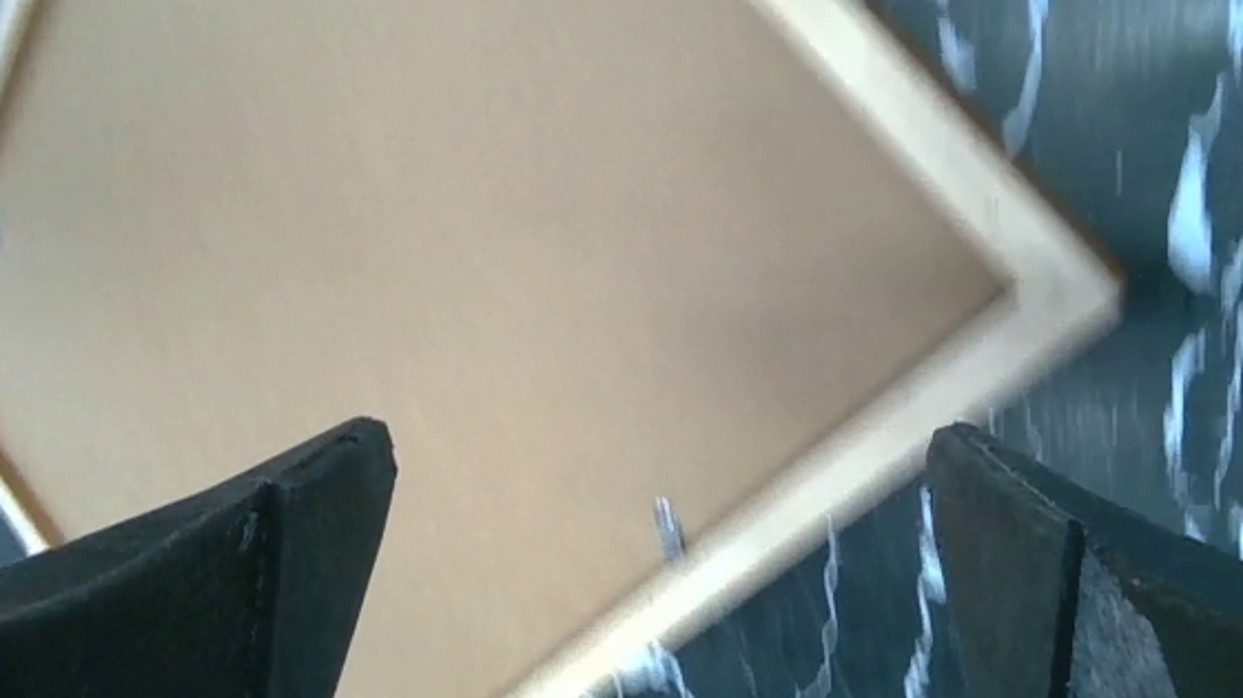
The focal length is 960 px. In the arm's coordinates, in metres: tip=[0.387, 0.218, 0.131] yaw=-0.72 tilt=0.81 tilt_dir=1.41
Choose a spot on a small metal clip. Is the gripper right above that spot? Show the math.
Small metal clip: pixel (665, 512)
Going straight down, the gripper lands at: (879, 317)
Gap right in the image: about -0.065 m
Gap up in the image: about -0.067 m
Image right, in the arm's axes = (cos(yaw), sin(yaw)) = (cos(-0.72), sin(-0.72)) = (0.752, -0.659)
Image up, in the arm's axes = (-sin(yaw), cos(yaw)) = (0.659, 0.752)
Move = gap right * image right + gap up * image up = -0.065 * (0.752, -0.659) + (-0.067) * (0.659, 0.752) = (-0.093, -0.008) m
Goal = tip + move = (0.387, 0.218) + (-0.093, -0.008) = (0.294, 0.210) m
Length of the move = sqrt((-0.093)^2 + (-0.008)^2) = 0.093 m
Lined up (within 0.02 m)? 0.093 >= 0.02, so no
